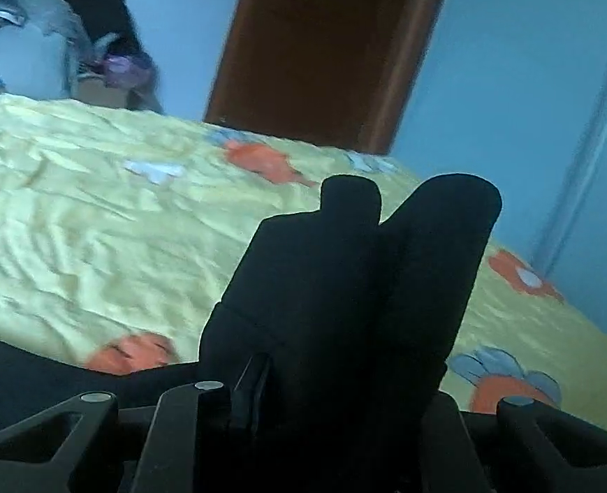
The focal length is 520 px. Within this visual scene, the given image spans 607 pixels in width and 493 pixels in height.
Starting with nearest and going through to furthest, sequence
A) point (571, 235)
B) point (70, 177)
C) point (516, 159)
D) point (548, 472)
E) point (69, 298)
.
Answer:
point (548, 472), point (69, 298), point (70, 177), point (571, 235), point (516, 159)

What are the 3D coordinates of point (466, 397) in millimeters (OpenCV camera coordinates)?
(103, 96, 310)

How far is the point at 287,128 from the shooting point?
2.576 meters

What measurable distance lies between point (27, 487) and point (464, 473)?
0.063 m

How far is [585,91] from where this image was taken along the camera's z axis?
875 millimetres

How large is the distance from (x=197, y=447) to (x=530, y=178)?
1061 mm

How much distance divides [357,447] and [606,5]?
1077mm

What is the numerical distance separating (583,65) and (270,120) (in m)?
1.815

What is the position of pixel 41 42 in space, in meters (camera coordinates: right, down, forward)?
(-0.943, -0.728, 1.599)

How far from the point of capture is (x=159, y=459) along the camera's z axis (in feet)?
0.239

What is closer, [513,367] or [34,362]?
[34,362]

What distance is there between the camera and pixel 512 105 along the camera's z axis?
3.563 feet

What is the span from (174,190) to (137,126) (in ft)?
0.592

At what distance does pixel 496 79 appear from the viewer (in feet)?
3.761

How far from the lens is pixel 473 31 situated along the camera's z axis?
125.2 centimetres

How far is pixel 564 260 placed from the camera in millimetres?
888

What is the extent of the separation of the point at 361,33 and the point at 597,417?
244.7cm

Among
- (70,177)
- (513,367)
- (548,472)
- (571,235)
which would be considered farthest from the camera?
(571,235)

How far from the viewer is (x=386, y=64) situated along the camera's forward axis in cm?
254.9

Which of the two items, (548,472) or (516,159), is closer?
(548,472)

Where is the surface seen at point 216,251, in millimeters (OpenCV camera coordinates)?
(-66, 4, 396)

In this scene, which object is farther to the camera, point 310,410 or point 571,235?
point 571,235

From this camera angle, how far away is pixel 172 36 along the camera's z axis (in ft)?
7.362
